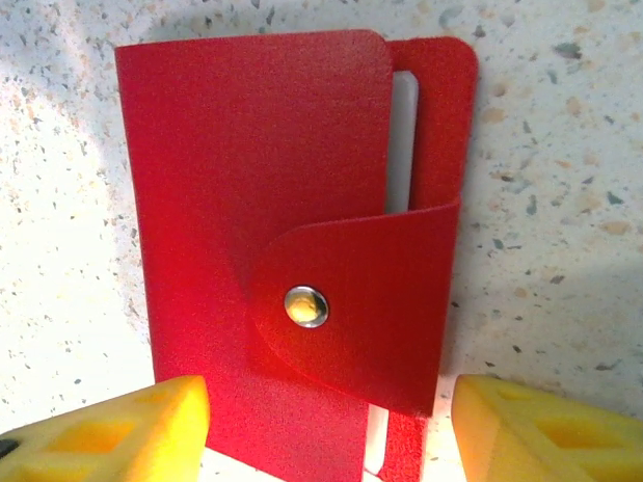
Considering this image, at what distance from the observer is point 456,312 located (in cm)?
9.1

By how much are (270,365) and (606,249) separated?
7.5cm

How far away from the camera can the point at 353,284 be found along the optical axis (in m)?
0.082

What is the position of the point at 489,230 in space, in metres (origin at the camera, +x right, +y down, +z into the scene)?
(0.035, -0.002, 0.083)

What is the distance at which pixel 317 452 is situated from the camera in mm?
100

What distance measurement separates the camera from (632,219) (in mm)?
72

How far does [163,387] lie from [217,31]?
0.269 ft

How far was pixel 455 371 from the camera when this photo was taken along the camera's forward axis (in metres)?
0.094

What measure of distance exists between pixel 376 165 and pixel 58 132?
11.2 cm

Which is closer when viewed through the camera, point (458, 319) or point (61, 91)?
point (458, 319)

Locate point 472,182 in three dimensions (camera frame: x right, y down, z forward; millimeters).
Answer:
(30, -12, 82)

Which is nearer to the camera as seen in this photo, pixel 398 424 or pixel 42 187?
pixel 398 424

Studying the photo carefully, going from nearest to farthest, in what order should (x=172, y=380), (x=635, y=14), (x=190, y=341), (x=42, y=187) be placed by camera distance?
(x=635, y=14) < (x=172, y=380) < (x=190, y=341) < (x=42, y=187)

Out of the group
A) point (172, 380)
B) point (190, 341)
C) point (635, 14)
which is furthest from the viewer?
point (190, 341)

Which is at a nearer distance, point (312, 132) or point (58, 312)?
point (312, 132)

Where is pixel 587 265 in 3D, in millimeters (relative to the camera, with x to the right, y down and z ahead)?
(51, 5, 77)

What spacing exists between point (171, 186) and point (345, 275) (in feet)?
0.160

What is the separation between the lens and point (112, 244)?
5.28 inches

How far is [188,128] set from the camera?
92mm

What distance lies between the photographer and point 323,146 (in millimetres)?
79

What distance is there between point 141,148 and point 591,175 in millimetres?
97

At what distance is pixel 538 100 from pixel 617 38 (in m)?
0.014

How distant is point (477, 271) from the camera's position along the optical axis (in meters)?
0.086
